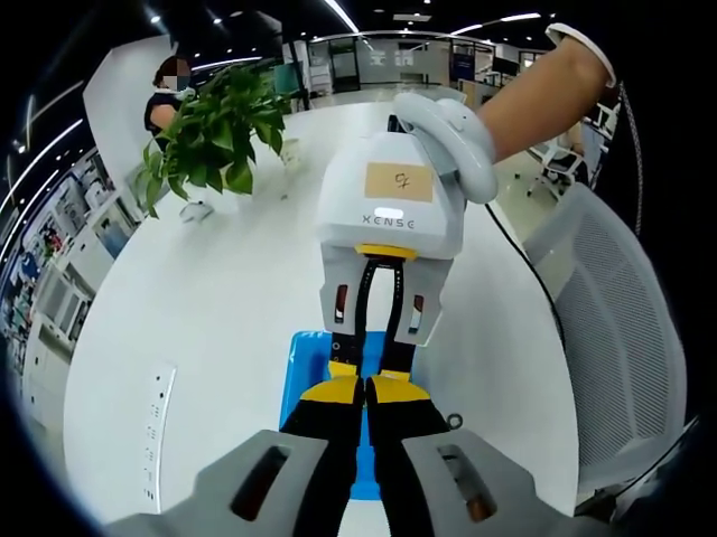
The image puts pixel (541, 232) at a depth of 31.8 cm.
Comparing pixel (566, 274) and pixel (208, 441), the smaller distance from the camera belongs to pixel (208, 441).
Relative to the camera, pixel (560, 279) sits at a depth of 29.7 cm.
